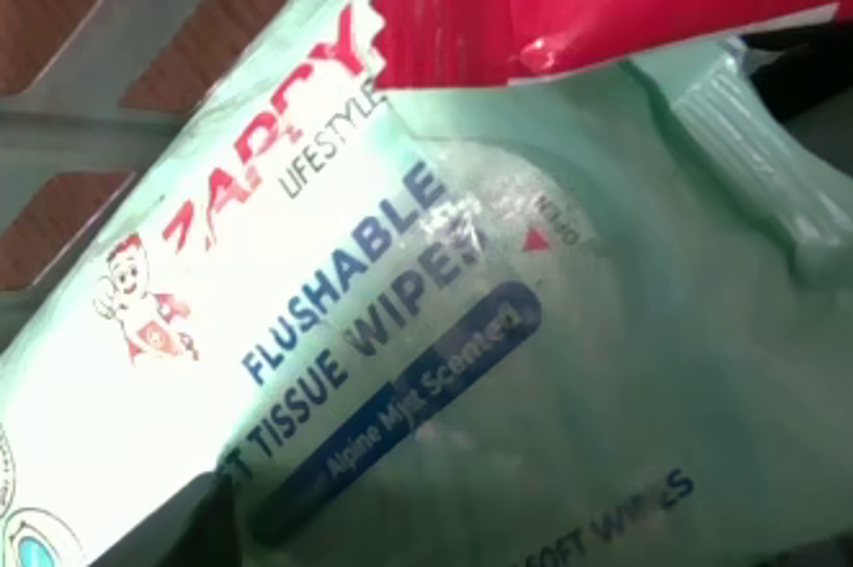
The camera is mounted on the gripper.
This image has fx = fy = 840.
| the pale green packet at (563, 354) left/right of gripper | right |
